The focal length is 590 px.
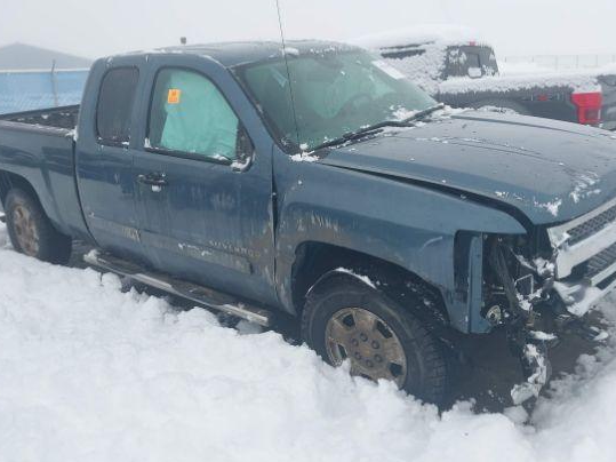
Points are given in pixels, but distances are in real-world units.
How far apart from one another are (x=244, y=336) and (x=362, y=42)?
21.0 ft

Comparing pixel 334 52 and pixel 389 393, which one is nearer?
pixel 389 393

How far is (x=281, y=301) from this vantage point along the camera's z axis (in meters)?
3.45

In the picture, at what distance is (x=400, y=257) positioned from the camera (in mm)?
2777

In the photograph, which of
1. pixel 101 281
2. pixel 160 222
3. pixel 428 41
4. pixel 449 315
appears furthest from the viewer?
pixel 428 41

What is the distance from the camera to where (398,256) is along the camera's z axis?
2.79 meters

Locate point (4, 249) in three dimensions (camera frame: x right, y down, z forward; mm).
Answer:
(-2922, 181, 5700)

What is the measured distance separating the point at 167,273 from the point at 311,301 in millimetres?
1418

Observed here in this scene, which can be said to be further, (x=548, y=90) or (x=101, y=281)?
(x=548, y=90)

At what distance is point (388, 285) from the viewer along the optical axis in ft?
9.77

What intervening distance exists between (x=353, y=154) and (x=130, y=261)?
2.24 meters

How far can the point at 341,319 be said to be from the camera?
3.21m

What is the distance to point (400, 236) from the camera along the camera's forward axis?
2751mm

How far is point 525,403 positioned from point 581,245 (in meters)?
1.01

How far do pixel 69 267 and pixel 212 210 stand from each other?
8.15 ft

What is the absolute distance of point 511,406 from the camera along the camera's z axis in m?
3.20

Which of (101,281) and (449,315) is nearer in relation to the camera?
(449,315)

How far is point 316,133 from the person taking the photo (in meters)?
3.37

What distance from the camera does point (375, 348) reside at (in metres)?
3.12

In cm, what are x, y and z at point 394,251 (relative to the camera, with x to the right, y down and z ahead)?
(41, 9, 279)

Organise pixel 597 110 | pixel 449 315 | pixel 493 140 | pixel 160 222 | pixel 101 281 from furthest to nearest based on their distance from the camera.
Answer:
pixel 597 110, pixel 101 281, pixel 160 222, pixel 493 140, pixel 449 315

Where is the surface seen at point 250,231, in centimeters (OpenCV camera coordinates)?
(-33, 0, 337)

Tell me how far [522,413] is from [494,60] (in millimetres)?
7096
